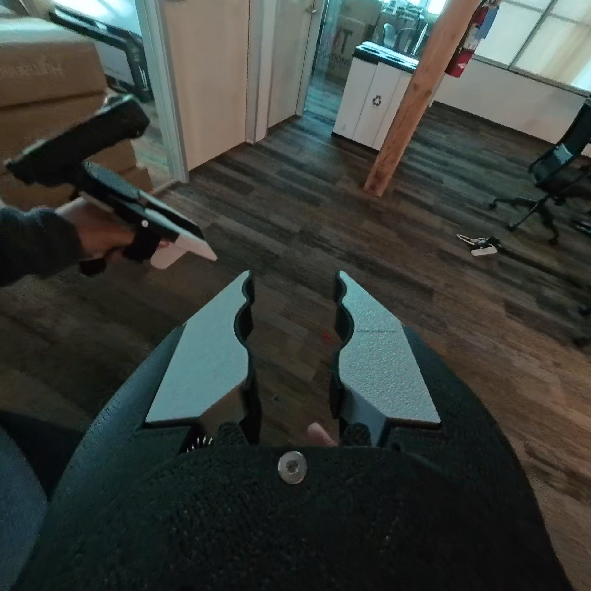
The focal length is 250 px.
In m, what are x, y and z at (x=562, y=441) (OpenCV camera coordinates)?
(1.289, 0.703, 1.197)

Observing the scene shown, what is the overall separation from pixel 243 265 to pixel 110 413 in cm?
144.1

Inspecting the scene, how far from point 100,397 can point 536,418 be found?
1979 mm

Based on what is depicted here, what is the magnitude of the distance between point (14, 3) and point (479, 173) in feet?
16.003

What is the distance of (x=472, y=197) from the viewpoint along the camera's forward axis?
2.717 metres

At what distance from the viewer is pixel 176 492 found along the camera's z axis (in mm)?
47

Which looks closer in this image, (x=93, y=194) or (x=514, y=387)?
(x=93, y=194)

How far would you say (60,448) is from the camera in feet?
0.837

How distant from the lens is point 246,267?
4.794 ft

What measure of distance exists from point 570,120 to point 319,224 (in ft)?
20.343

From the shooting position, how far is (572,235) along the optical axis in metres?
2.619

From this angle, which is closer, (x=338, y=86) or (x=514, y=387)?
(x=514, y=387)

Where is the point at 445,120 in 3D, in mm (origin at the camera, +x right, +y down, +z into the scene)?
(2696, -3145, 4464)

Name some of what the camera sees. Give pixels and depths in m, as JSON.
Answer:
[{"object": "wooden post", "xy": [412, 96], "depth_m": 1.731}, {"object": "office chair", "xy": [556, 179], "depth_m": 2.083}]

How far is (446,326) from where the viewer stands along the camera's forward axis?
1.494 meters

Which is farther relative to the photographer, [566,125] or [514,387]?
[566,125]

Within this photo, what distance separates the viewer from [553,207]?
296.6 cm

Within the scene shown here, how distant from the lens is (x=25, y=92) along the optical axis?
0.983m
